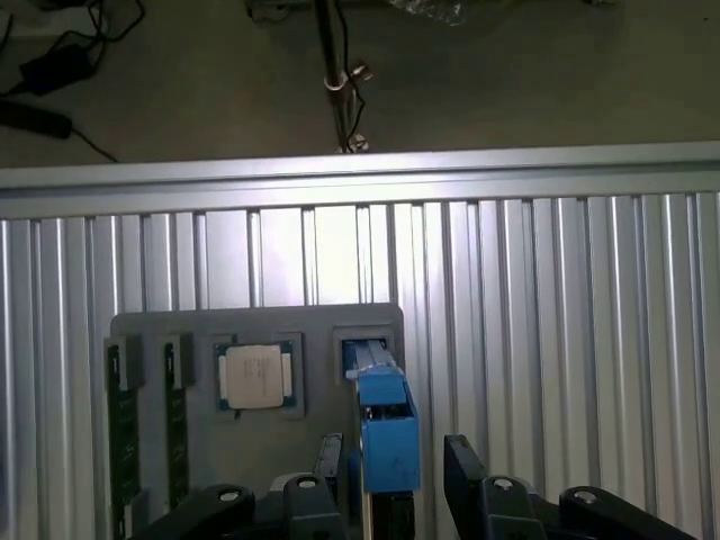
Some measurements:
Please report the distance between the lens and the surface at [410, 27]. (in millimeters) ~1150 millimetres
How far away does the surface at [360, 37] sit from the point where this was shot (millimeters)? ~1149 millimetres
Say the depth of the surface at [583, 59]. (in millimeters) ~1159 millimetres
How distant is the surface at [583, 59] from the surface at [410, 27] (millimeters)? ~466 millimetres
